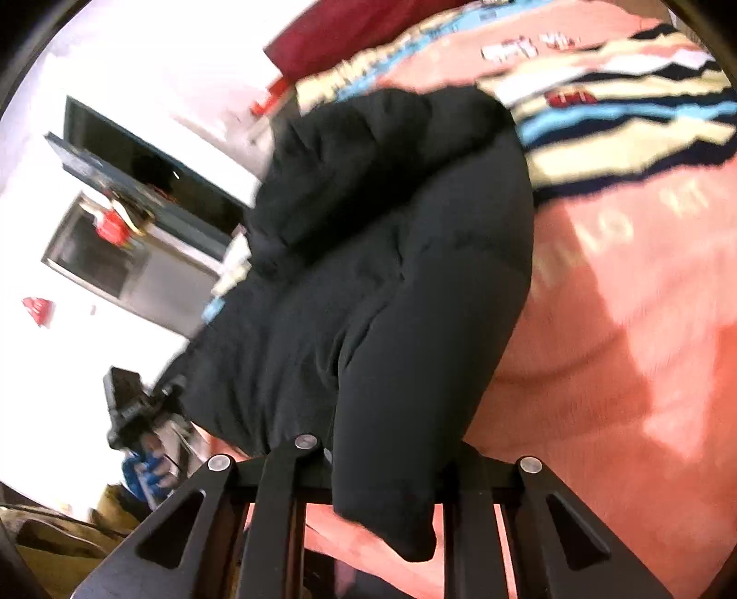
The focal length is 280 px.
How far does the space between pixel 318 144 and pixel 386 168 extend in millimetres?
80

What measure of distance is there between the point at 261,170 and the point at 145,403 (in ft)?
5.124

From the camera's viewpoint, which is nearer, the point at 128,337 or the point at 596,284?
the point at 596,284

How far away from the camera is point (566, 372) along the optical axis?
0.409 ft

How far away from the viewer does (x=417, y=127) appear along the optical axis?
22.4 cm

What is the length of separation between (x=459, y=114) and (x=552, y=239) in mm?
160

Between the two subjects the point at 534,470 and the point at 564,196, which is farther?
the point at 564,196

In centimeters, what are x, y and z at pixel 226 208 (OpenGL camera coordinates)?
(-131.3, 93.3, -218.0)

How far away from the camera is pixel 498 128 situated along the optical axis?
225 mm

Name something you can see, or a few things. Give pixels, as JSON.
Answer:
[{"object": "blanket", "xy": [621, 345]}]

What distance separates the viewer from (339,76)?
115.4 cm

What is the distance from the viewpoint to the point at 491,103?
0.214m

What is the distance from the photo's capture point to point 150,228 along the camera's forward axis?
180.0 centimetres

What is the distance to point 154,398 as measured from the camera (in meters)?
0.273

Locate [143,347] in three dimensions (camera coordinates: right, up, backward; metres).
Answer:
(-1.912, -0.283, -1.778)

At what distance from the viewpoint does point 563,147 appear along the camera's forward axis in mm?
187

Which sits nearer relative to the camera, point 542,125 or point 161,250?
point 542,125

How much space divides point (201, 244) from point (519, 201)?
238.2cm
